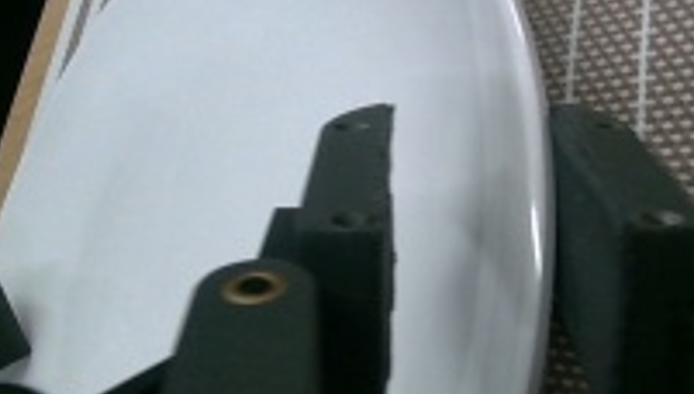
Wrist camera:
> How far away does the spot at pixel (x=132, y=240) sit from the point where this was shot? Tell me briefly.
The depth of the spot at pixel (x=132, y=240) is 21 centimeters.
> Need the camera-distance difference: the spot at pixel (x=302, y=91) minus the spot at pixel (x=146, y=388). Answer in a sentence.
Measured from the camera, the spot at pixel (x=302, y=91) sits behind the spot at pixel (x=146, y=388) by 10 centimeters.
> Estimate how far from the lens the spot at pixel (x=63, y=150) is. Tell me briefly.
The depth of the spot at pixel (x=63, y=150) is 24 centimeters.
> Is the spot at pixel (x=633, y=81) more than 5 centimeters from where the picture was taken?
yep
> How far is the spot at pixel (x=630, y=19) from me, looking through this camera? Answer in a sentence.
The camera is separated from the spot at pixel (x=630, y=19) by 12 centimeters.
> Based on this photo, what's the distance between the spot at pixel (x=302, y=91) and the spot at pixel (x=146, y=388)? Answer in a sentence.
The spot at pixel (x=146, y=388) lies at a distance from the spot at pixel (x=302, y=91) of about 10 centimeters.
